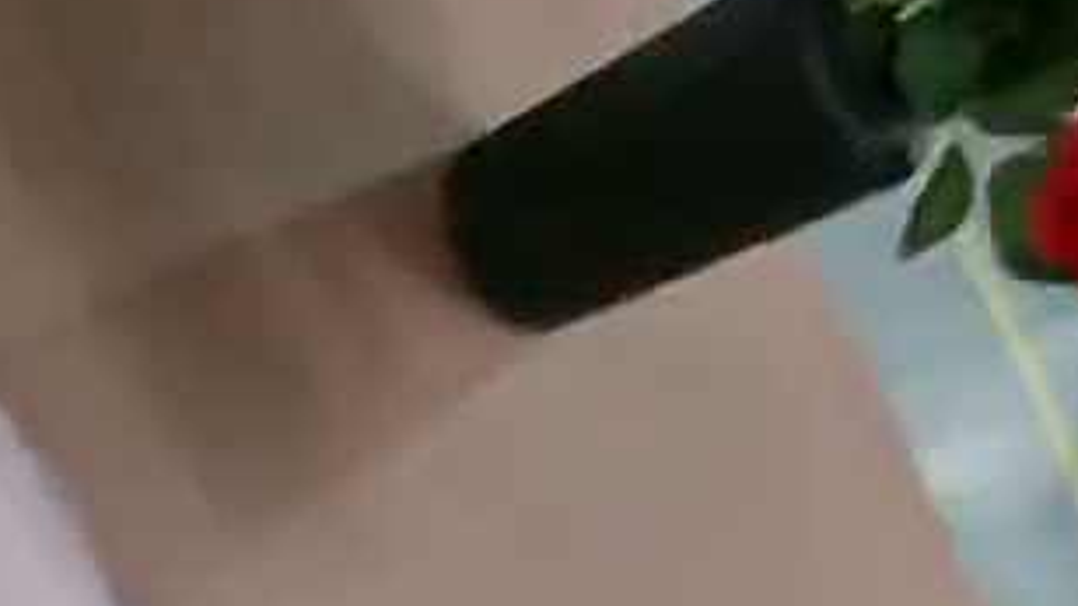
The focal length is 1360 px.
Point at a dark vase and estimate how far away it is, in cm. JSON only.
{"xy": [677, 148], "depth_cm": 52.4}
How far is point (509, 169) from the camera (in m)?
0.579
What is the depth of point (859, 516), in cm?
79.5
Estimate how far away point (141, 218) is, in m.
0.487
